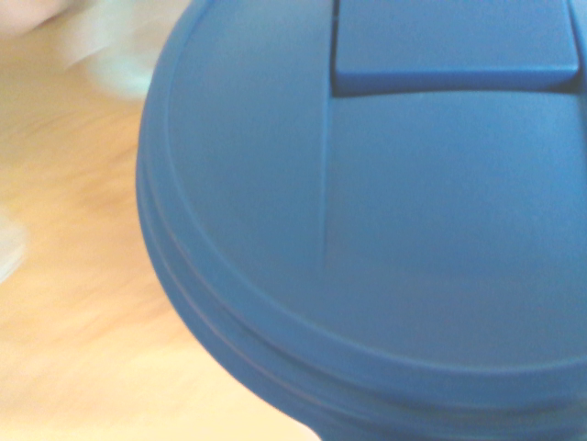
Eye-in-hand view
Estimate the true distance between pixel 127,348 and pixel 44,254. Reply in plain English.
It comes to 9.5 centimetres.
Give the depth of pixel 80,74 relative to the camera. Reply in plain English.
46.3 centimetres or so.
Is it pixel 61,44 or pixel 127,348 that's farther from the camera? Reply in plain English.
That would be pixel 61,44.
